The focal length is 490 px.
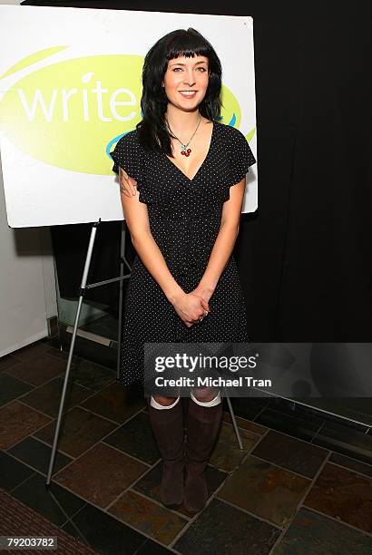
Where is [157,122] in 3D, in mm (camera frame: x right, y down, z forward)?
(-89, -480, 1519)

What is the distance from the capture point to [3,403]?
2.42 metres

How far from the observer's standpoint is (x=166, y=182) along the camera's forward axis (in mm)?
1488

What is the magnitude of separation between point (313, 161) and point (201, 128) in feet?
1.76

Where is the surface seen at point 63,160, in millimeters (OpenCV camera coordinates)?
(-430, -411, 1712)

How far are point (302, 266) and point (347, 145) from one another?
50 centimetres

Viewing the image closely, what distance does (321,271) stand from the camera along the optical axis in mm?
1971

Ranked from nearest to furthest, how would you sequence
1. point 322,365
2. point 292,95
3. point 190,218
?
point 190,218, point 292,95, point 322,365

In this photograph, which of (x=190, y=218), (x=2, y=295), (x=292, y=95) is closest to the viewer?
(x=190, y=218)

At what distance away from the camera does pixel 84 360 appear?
284cm

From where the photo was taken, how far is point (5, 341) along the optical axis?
2.82m

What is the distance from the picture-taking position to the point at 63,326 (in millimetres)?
3012

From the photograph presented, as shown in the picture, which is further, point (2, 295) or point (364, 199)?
point (2, 295)

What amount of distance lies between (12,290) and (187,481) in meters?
1.55

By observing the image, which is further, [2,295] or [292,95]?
[2,295]

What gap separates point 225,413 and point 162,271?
1.12 m

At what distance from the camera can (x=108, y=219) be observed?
181 centimetres

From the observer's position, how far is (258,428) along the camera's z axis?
224 cm

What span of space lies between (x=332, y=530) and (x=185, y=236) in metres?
1.15

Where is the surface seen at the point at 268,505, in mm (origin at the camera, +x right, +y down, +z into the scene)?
(303, 843, 1809)

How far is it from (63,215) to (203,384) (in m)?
0.78

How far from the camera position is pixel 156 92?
1.49 meters

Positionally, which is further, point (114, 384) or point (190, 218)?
point (114, 384)
